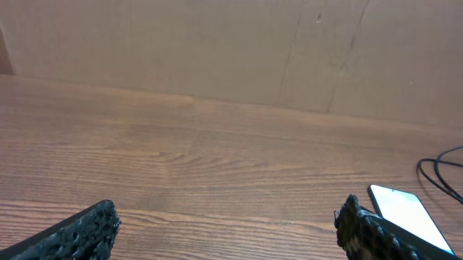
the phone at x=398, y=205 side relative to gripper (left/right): Right
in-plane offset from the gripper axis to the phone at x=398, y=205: 10in to the right and 7in down
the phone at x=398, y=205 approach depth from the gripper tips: 8in
